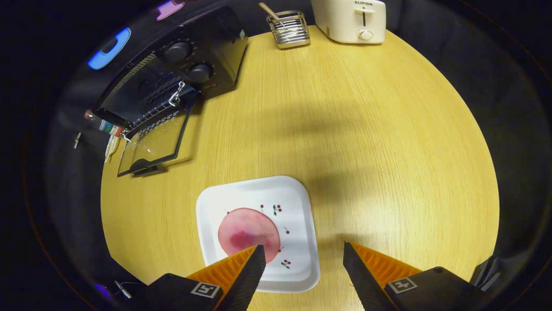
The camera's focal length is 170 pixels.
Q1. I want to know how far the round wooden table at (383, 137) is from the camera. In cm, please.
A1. Along the camera's viewing axis, the round wooden table at (383, 137) is 17 cm out.

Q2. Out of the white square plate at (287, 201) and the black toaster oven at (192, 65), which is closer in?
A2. Depth-wise, of the white square plate at (287, 201) and the black toaster oven at (192, 65), the nearer is the white square plate.

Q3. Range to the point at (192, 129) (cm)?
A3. The estimated depth of the point at (192, 129) from the camera is 29 cm.

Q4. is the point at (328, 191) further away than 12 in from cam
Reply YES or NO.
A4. NO

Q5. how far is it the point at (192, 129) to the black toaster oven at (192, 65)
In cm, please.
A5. The Euclidean distance from the point at (192, 129) to the black toaster oven at (192, 65) measures 14 cm.

